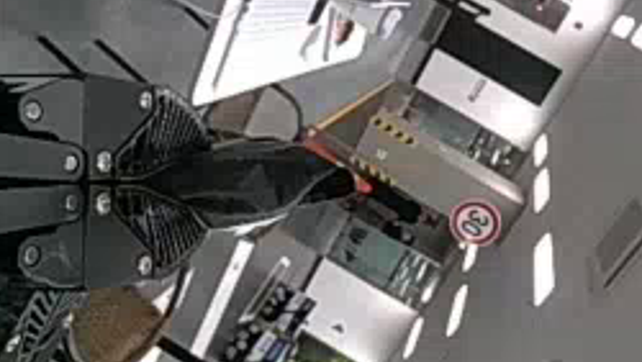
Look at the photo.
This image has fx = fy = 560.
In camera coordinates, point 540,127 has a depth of 8974 millimeters.
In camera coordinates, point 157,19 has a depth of 2231 millimeters.
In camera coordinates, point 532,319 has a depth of 4789 millimeters.
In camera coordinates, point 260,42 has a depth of 1242 millimeters.
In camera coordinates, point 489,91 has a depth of 9030 millimeters.
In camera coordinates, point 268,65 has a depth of 1365 millimeters.
